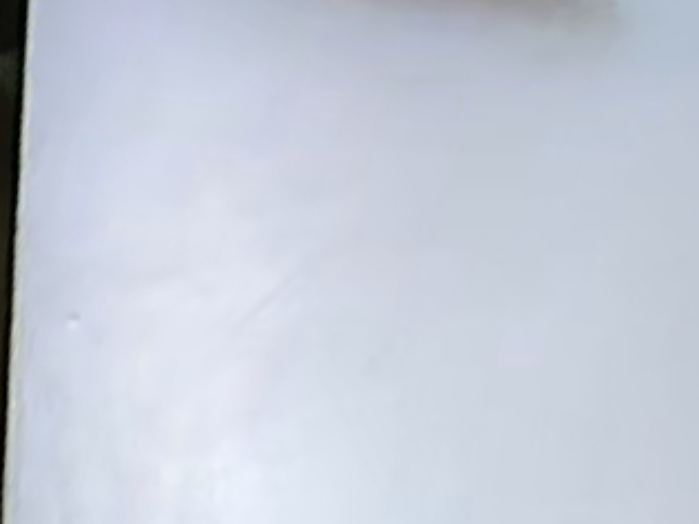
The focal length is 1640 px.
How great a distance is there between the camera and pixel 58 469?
14.87 inches

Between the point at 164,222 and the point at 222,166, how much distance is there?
0.080ft

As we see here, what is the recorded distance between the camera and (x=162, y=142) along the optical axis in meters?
0.44

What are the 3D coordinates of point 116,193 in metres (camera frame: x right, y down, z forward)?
(-0.061, -0.018, 0.428)

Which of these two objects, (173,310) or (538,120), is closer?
(173,310)

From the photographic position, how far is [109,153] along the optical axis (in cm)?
43.6

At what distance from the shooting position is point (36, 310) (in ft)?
1.32

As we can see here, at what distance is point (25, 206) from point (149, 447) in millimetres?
80

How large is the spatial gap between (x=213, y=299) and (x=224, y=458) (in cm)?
4.3

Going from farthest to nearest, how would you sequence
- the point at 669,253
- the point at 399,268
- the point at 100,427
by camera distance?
the point at 669,253 > the point at 399,268 > the point at 100,427

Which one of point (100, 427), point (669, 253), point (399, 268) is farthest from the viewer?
point (669, 253)

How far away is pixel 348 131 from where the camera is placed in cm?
44.6

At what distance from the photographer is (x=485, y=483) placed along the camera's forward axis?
0.45 metres

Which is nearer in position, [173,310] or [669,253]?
[173,310]

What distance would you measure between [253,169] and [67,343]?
0.07 metres

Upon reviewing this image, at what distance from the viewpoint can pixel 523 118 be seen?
47.5cm

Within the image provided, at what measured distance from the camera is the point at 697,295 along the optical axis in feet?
1.58

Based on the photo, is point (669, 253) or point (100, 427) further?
point (669, 253)

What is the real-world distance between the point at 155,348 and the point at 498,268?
4.03 inches

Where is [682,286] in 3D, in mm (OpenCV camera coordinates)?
(91, 7, 481)

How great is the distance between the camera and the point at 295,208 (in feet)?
1.40

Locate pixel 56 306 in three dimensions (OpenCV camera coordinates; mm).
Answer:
(-72, 11, 403)

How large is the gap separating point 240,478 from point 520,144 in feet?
0.45
